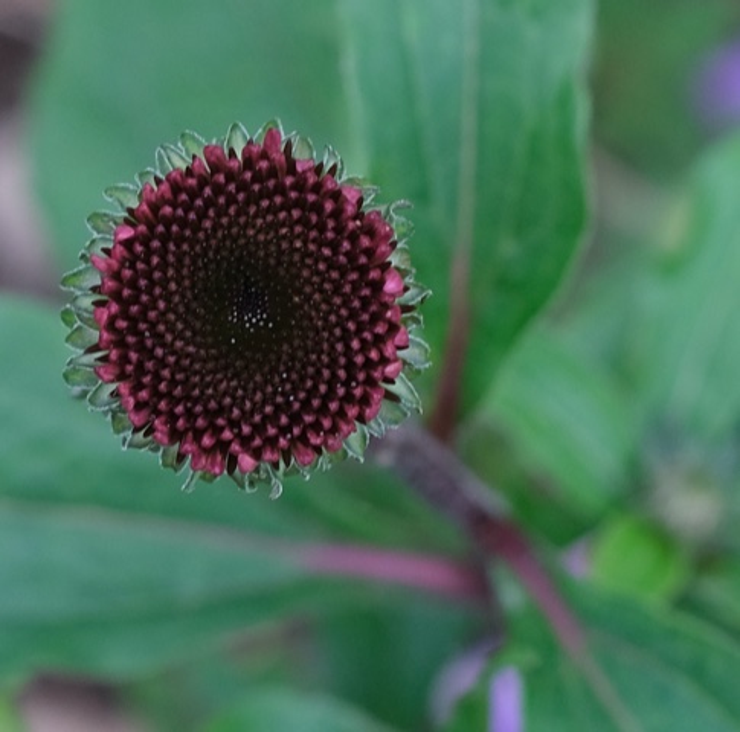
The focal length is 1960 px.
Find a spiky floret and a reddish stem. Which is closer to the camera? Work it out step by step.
Spiky floret: pixel (246, 310), depth ≈ 14.2 cm
Reddish stem: pixel (398, 569), depth ≈ 19.0 cm
Comparison: 14.2 < 19.0
Closer: spiky floret
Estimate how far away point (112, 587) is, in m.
0.187
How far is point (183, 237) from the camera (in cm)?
14.1
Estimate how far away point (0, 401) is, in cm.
18.8
